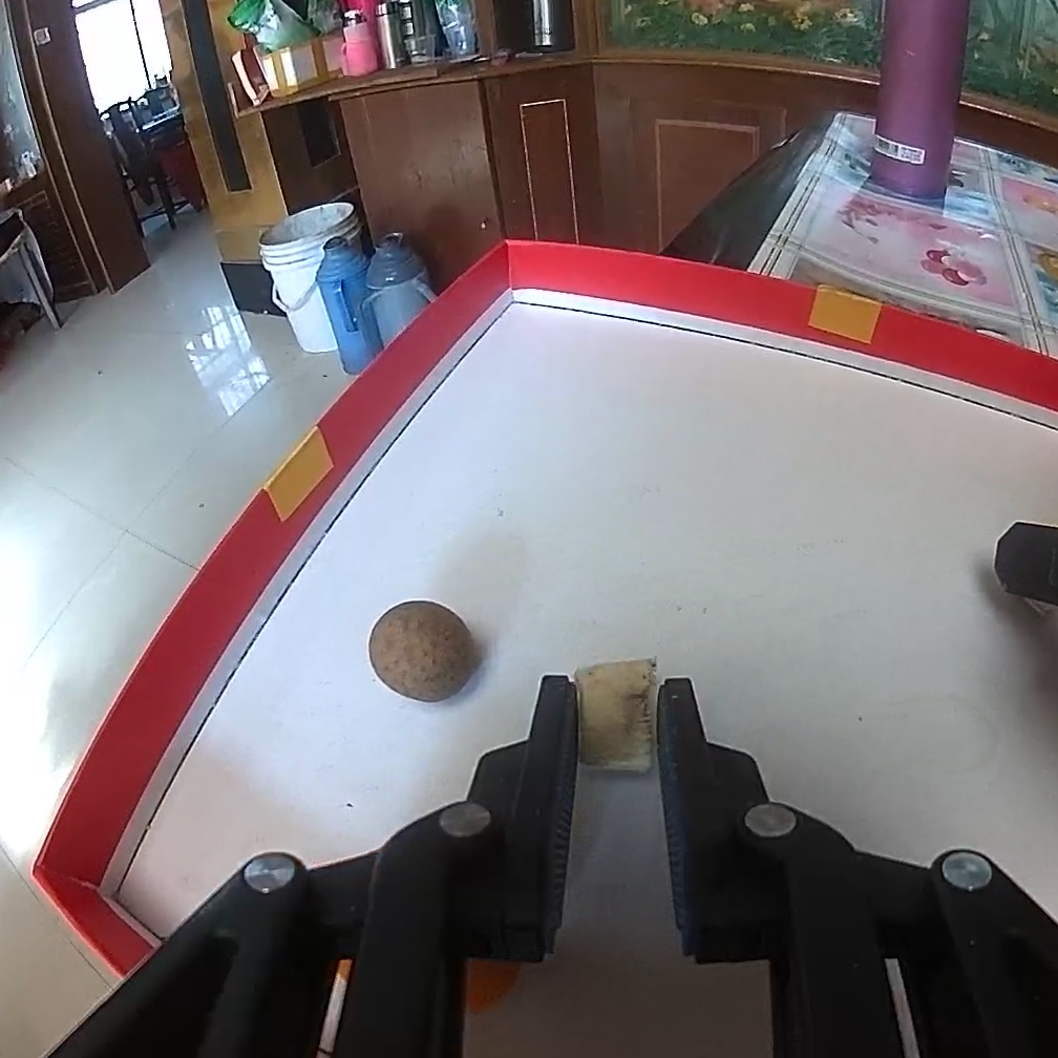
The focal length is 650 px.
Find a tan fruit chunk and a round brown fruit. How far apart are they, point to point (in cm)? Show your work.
Tan fruit chunk: pixel (616, 731), depth ≈ 12.2 cm
Round brown fruit: pixel (422, 650), depth ≈ 12.8 cm
Difference in the image plane ≈ 4.3 cm
Depth difference = 12.8 − 12.2 = 0.6 cm
Total distance = √(difference in the image plane² + depth difference²) = √(4.3² + 0.6²) = 4.3 cm
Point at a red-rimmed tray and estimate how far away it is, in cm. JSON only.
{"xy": [843, 312], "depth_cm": 21.6}
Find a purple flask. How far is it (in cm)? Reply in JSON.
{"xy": [922, 60], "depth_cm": 32.6}
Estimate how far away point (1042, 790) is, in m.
0.12
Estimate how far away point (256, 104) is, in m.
1.27
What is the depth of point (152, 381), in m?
1.73
